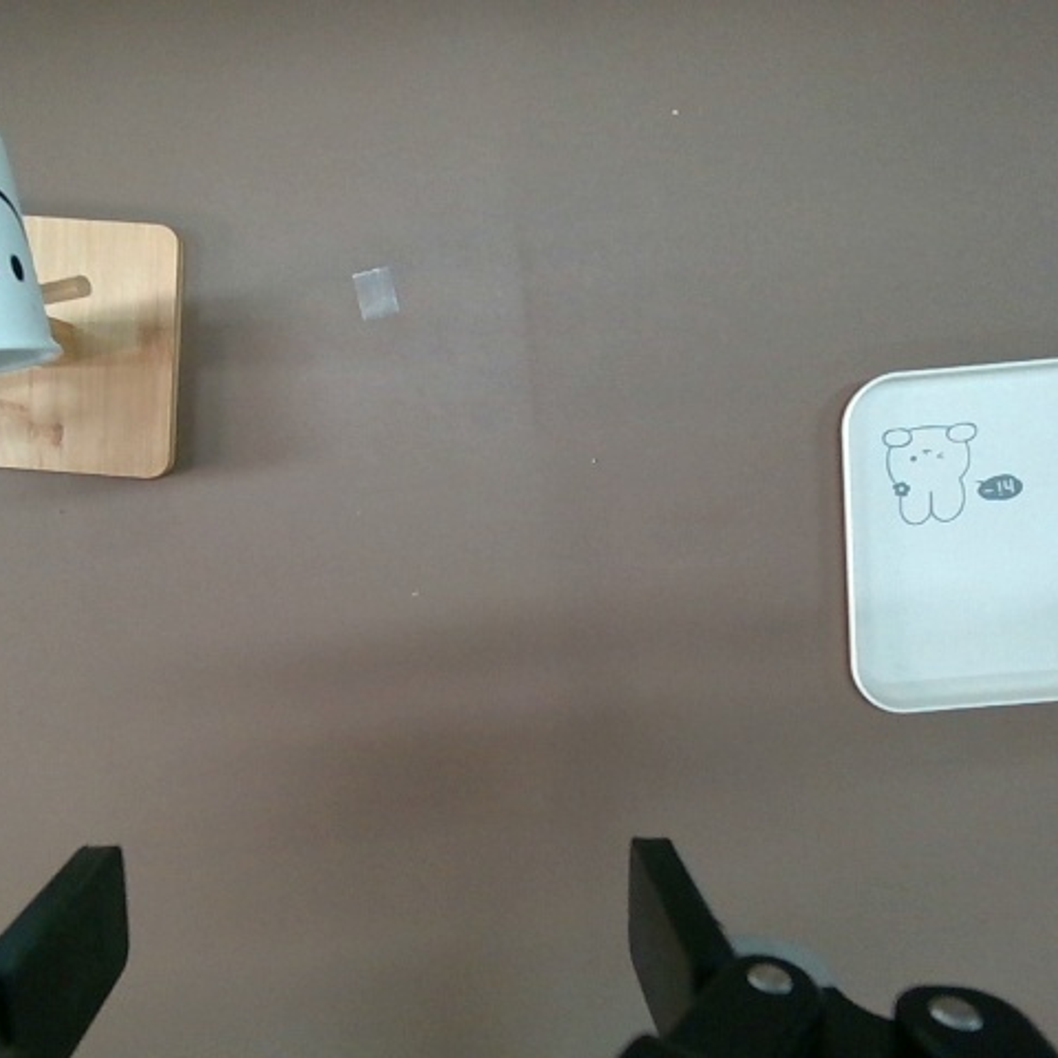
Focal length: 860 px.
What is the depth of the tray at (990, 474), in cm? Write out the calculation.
Actual size ~ 21.9 cm
Opposite edges: (987, 367), (1000, 704)
Apparent size = sqrt((1000 - 987)**2 + (704 - 367)**2) = 337 px
Distance = focal length * actual size / apparent size = 860 * 21.9 / 337 = 55.9 cm
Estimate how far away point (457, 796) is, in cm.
57.5
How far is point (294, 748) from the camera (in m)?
0.57
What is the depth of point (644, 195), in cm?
53.2
